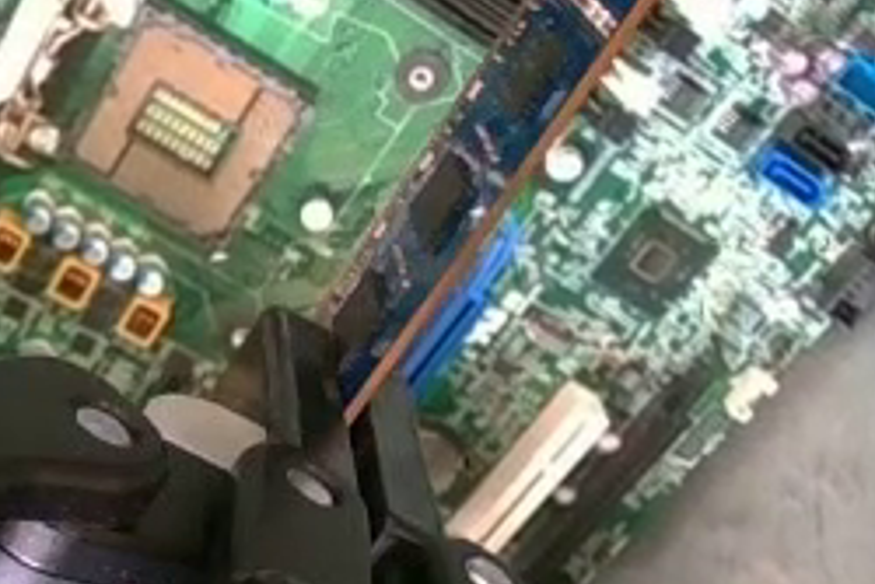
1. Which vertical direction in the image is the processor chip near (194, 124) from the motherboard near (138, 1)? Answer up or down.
Down.
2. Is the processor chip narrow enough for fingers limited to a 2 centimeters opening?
No.
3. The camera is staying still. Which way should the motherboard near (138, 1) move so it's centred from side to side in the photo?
Right.
